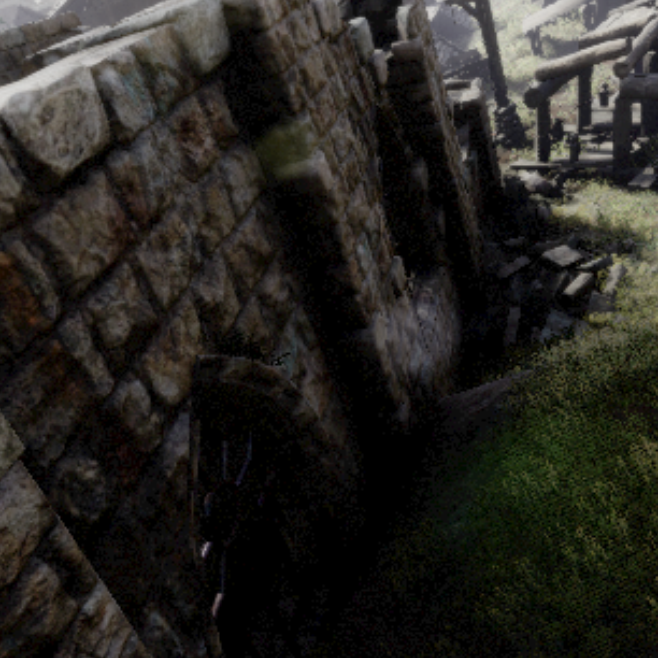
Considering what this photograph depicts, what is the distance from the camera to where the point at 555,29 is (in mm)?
30342

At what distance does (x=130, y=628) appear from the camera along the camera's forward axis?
10.0 ft

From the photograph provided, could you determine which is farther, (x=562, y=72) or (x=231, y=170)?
(x=562, y=72)

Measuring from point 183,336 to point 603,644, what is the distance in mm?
2889

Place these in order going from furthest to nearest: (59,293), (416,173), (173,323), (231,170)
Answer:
(416,173)
(231,170)
(173,323)
(59,293)

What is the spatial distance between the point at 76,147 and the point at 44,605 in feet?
6.40

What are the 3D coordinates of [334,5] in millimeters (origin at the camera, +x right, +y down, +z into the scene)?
(54, -3463, 6924)

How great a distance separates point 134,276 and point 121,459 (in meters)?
0.93

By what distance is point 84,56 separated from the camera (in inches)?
157

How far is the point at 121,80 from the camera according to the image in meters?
3.69

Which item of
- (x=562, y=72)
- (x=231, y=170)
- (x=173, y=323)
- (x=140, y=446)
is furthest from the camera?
(x=562, y=72)

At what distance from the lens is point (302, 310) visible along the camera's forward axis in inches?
222

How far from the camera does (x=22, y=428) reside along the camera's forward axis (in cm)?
299

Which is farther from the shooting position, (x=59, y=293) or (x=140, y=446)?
(x=140, y=446)

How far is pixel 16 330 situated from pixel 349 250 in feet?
10.9

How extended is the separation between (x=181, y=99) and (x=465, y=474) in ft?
12.9

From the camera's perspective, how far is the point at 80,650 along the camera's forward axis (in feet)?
9.17

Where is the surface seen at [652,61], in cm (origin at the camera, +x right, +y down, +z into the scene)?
(830, -688, 1667)

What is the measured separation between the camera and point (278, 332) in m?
5.22

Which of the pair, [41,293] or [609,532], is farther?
[609,532]

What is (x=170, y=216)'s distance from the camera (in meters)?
4.05

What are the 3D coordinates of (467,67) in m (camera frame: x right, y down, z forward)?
(5.48, -10.37, 25.89)

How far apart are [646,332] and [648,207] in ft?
32.1
